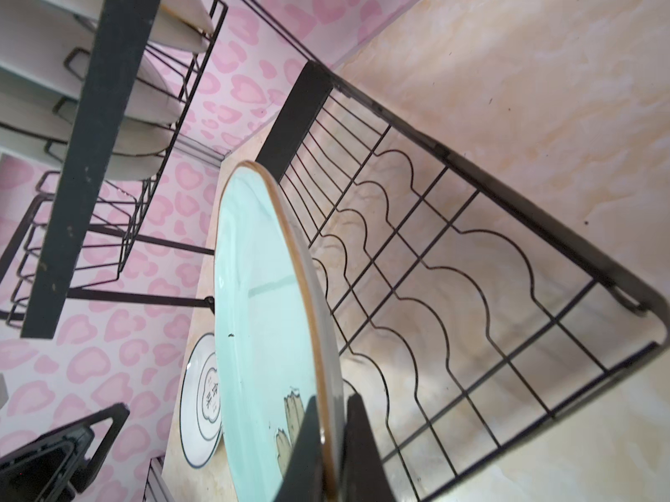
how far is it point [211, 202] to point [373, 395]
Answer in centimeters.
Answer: Roughly 71.5 cm
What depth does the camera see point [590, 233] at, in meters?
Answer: Roughly 0.180 m
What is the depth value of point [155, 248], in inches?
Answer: Roughly 27.6 in
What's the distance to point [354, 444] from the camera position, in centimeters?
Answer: Roughly 7.0 cm
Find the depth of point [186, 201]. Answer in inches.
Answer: Roughly 29.9 in
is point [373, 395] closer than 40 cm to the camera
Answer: Yep
